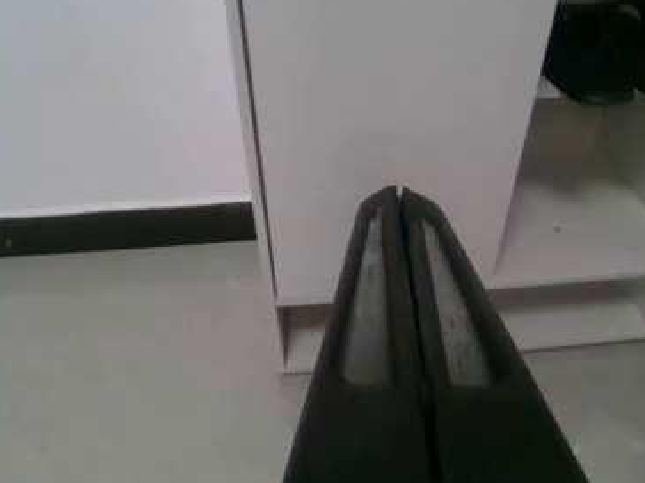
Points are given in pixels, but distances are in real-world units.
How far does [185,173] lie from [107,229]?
0.556 ft

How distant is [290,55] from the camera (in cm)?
48.3

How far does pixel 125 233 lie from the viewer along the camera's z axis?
0.972 m

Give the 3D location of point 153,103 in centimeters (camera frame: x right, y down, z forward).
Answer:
(-23.8, -19.6, 83.6)

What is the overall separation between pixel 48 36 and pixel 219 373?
50.1cm

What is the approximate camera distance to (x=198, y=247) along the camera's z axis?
0.982 meters

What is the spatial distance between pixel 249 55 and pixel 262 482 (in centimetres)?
51.4

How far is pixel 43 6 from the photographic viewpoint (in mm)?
739

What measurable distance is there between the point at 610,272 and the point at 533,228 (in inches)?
4.52

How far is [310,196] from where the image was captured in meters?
0.586

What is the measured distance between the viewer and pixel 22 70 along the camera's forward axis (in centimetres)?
79.1

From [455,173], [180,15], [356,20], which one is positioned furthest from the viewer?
[180,15]

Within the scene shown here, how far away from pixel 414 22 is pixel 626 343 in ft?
2.079

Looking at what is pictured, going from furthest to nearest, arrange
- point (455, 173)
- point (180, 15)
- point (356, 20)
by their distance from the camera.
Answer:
point (180, 15) → point (455, 173) → point (356, 20)

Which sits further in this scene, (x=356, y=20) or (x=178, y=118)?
(x=178, y=118)

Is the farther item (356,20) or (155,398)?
(155,398)

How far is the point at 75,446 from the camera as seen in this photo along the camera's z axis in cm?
76.4

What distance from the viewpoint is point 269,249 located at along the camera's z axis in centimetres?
62.2

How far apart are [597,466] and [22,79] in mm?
910

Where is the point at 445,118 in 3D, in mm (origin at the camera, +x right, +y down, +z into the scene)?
(116, -117, 544)

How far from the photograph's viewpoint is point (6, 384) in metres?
0.829

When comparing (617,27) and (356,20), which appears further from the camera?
(617,27)

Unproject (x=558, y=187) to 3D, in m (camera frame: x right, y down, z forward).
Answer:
(0.355, -0.081, 0.855)
